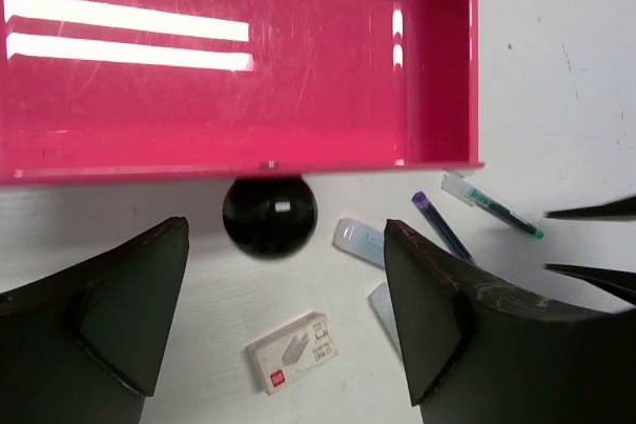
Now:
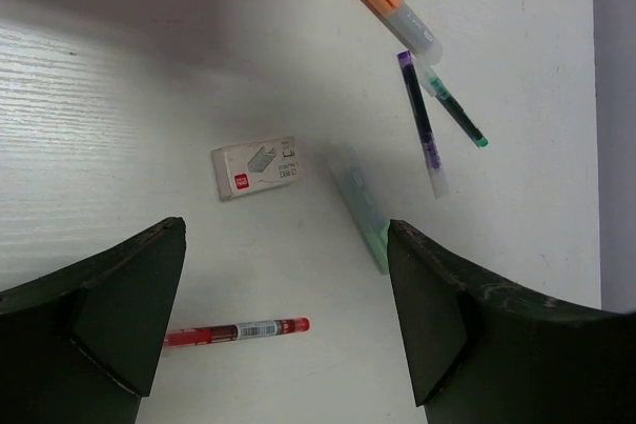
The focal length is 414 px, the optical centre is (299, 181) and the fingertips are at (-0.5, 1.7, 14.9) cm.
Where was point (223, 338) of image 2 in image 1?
out of view
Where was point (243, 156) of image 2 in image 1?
[276, 352]
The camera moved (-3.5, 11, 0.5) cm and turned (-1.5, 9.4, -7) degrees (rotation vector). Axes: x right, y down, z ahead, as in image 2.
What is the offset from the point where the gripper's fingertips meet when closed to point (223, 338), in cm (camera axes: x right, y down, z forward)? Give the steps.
Same point in image 1: out of view, so can't triangulate
Estimated depth ≈ 24.7 cm
Right of the camera = (x - centre x) * depth / focal length = (223 - 299) * 24.7 / 414 = -4.5 cm
Down from the camera = (y - centre y) * depth / focal length = (338 - 181) * 24.7 / 414 = 9.4 cm
Offset = (right, down, depth) - fingertips = (-4.5, 9.4, 24.7) - (-0.5, 1.7, 14.9) = (-4.0, 7.7, 9.8) cm
Would closing now pinch that exact spot? no
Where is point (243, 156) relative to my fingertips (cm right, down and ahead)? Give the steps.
Same point in image 1: (276, 352)
Lens distortion: small
Corrected for the turn = (276, 352) rotated by (1.5, -9.4, 7) degrees = (187, 336)
Shift in y = 336 - 156 = 180 px
Pixels from centre = 336 - 181 = 155 px
Depth = (focal length * move down - pixels from centre * move ahead) / shift = (414 * 11 - 155 * 0.5) / 180 = (4554 - 77.5) / 180 = 4476.5 / 180 = 24.9 cm
Right of the camera = (x - centre x) * depth / focal length = (243 - 299) * 24.9 / 414 = -3.4 cm
Down from the camera = (y - centre y) * depth / focal length = (156 - 181) * 24.9 / 414 = -1.5 cm
Offset = (right, down, depth) - fingertips = (-3.4, -1.5, 24.9) - (-0.5, 1.7, 14.9) = (-2.9, -3.2, 10.0) cm
Would closing now pinch that exact spot? no
